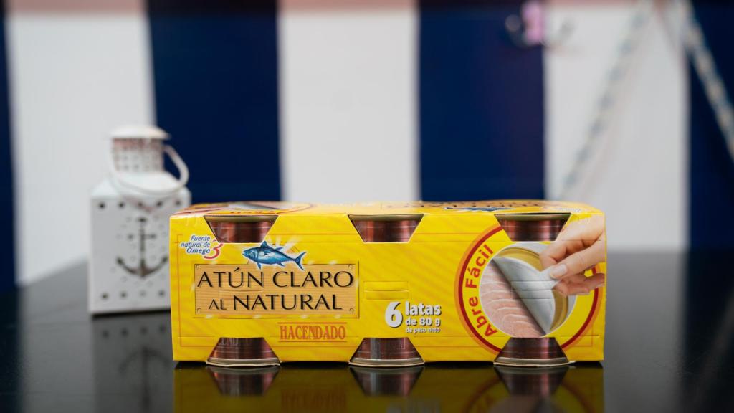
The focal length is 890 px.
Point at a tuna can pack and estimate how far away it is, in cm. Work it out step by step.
Location: (390, 283)
Edge pixels: (173, 283), (604, 283)
Size in the image = 604 − 173 = 431 px
Actual size ≈ 20.1 cm
Depth = focal length × actual size ÷ size in the image = 890 × 20.1 ÷ 431 = 41.5 cm
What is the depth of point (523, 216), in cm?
40.8
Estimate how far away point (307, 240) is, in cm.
41.3
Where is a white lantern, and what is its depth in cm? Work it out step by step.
Location: (134, 224)
Edge pixels: (121, 310), (148, 126)
Size in the image = √((148 − 121)² + (310 − 126)²) = 186 px
Actual size ≈ 10.7 cm
Depth = focal length × actual size ÷ size in the image = 890 × 10.7 ÷ 186 = 51.2 cm
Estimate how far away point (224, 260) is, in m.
0.416
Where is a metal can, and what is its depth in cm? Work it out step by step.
Location: (386, 227)
Edge pixels: (355, 227), (417, 226)
Size in the image = √((417 − 355)² + (227 − 226)²) = 62 px
Actual size ≈ 2.9 cm
Depth = focal length × actual size ÷ size in the image = 890 × 2.9 ÷ 62 = 41.6 cm
